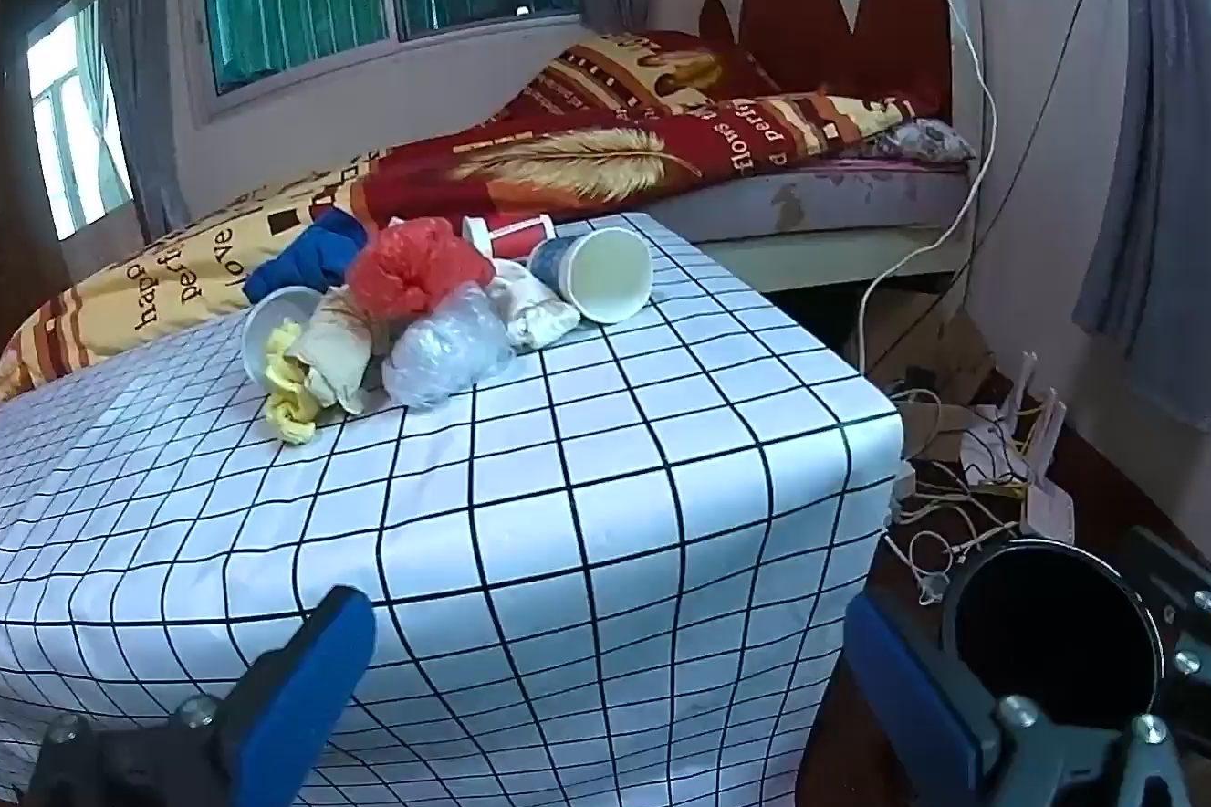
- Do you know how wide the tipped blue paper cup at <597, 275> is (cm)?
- About 8.1 cm
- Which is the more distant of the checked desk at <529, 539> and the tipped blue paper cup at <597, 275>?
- The tipped blue paper cup
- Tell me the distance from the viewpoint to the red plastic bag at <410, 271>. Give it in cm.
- About 30.2 cm
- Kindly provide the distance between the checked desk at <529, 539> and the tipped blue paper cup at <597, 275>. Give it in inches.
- About 8.4 in
